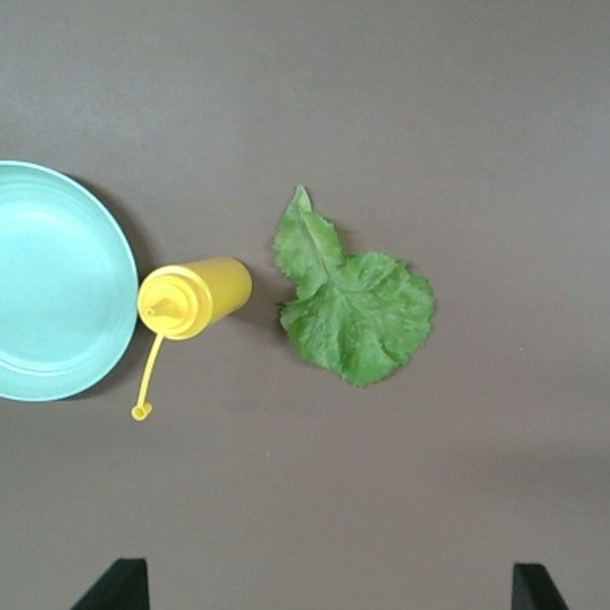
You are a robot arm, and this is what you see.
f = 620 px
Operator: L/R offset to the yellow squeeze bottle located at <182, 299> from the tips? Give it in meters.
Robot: left 0.107
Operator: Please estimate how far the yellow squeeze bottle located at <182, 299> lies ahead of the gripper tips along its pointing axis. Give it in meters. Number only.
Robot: 0.229
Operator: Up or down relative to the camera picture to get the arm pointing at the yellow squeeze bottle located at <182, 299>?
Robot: up
